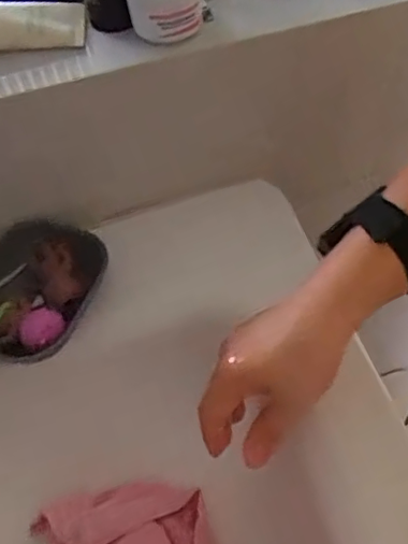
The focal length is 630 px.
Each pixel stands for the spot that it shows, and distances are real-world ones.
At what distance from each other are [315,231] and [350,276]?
10.80 inches

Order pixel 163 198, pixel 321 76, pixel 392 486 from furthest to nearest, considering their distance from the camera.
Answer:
1. pixel 163 198
2. pixel 321 76
3. pixel 392 486

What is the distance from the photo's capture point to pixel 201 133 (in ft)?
1.803

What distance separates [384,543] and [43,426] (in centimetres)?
29.9

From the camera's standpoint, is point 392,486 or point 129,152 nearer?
point 392,486

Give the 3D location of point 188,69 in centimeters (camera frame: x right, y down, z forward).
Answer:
(-1.2, -16.1, 48.5)

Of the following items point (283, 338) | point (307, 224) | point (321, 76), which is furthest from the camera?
point (307, 224)

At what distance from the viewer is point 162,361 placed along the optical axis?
23.16 inches

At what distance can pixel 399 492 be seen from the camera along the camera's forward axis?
469mm

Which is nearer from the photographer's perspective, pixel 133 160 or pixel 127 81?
pixel 127 81

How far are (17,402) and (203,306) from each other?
0.176m

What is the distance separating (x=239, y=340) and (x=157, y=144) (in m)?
0.203

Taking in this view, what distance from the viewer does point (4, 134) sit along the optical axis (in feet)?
1.606

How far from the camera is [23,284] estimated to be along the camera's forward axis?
0.541 metres

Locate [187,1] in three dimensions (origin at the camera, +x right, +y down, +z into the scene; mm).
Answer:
(-13, -207, 462)

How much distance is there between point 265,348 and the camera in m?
0.413

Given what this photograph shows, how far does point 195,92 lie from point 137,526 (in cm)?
33.7

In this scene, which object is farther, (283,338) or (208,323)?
(208,323)

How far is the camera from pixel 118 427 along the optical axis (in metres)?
0.600

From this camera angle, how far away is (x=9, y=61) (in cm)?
49.7

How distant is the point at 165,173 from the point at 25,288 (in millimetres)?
156

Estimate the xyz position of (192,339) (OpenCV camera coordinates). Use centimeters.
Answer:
(-0.9, 6.0, 58.8)

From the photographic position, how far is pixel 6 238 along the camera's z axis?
53.4cm
